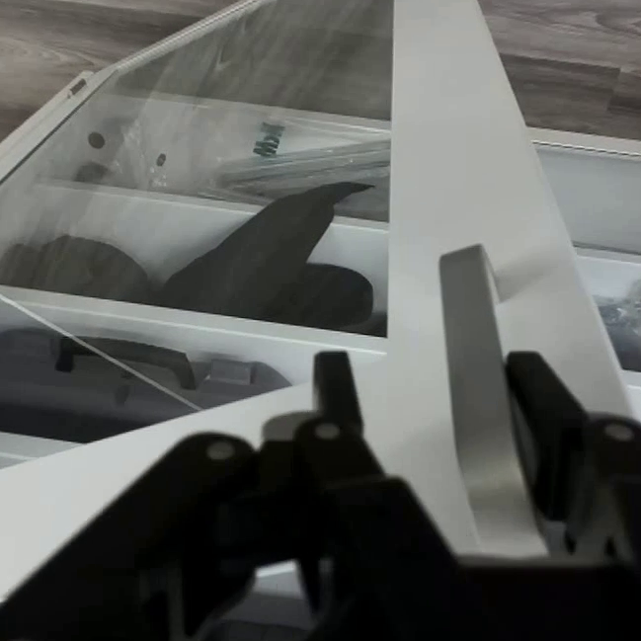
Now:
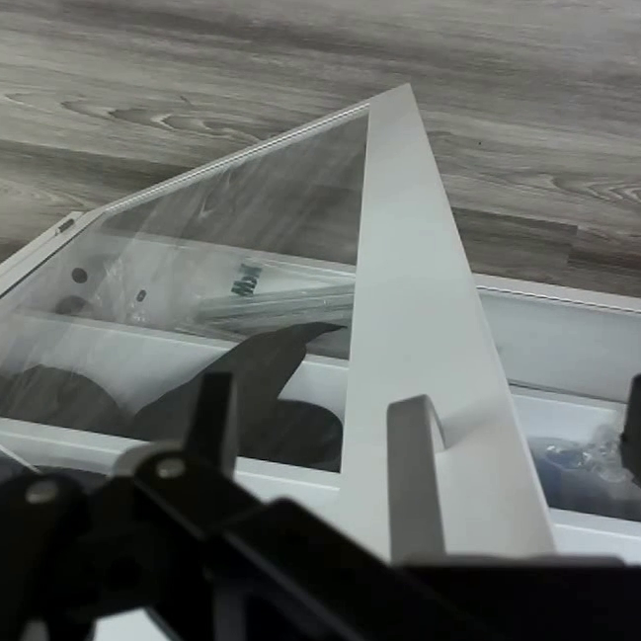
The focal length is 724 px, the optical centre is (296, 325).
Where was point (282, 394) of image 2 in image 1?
[311, 258]
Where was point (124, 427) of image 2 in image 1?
[156, 295]
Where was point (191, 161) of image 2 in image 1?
[202, 10]
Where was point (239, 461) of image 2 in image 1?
[272, 327]
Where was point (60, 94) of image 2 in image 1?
out of view
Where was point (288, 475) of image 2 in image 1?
[322, 339]
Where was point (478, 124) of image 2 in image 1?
out of view
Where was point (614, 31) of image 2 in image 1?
out of view
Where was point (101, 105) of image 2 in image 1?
out of view
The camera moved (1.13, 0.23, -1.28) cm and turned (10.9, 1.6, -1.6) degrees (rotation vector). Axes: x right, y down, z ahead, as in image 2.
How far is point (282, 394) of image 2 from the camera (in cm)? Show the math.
In image 1: (311, 258)
Lens distortion: small
Without the rotation = (311, 258) rotated by (-10.9, -1.6, 1.6) degrees = (291, 396)
Shift in x = 291 - 282 = 9 px, too small to triangulate
Depth ≈ 98.9 cm
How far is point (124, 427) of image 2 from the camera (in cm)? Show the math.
In image 1: (156, 295)
Lens distortion: small
Without the rotation = (156, 295) rotated by (-10.9, -1.6, 1.6) degrees = (132, 429)
Shift in x = 132 - 124 = 8 px, too small to triangulate
Depth ≈ 90.8 cm
